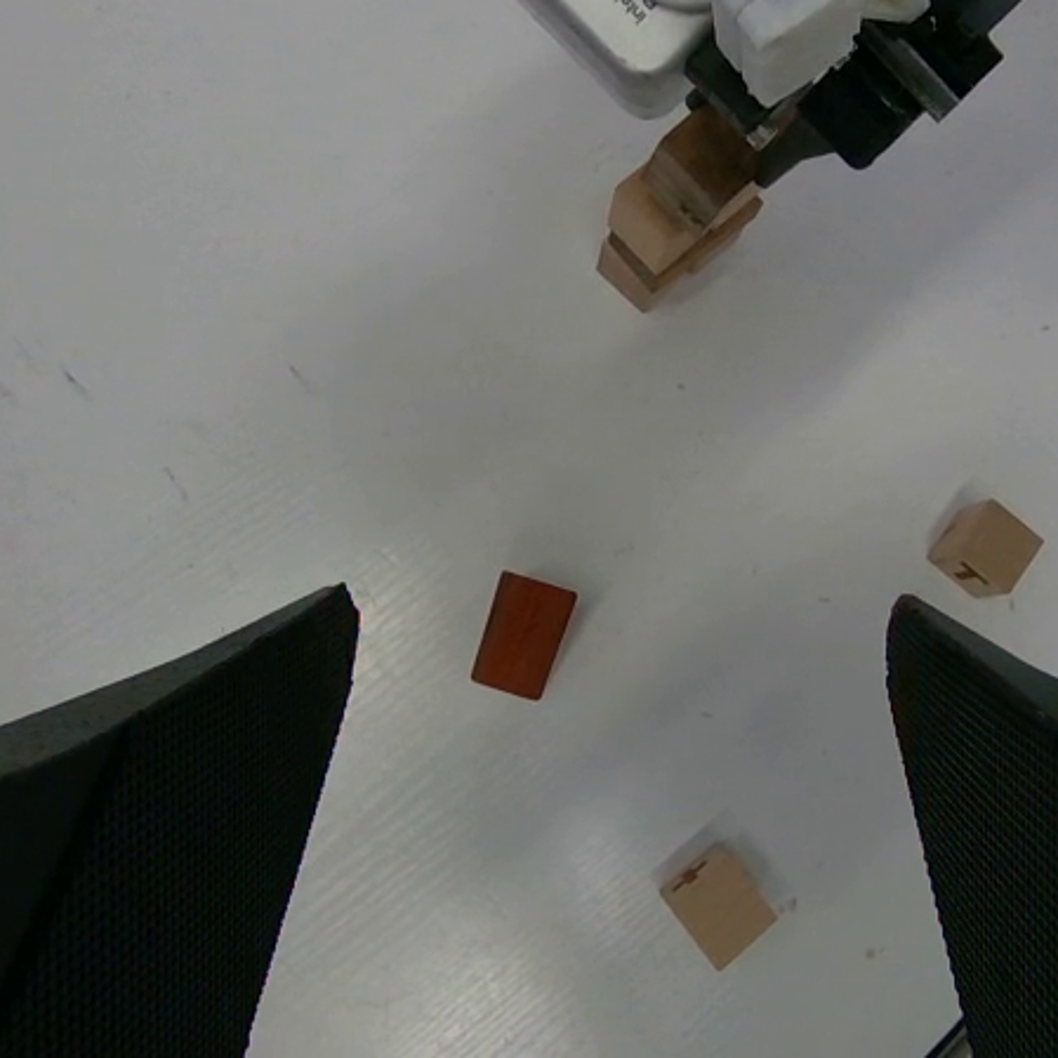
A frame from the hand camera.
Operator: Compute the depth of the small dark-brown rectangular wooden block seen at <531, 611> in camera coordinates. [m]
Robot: About 0.352 meters.
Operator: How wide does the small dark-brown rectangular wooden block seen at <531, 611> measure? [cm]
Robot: About 2.9 centimeters.
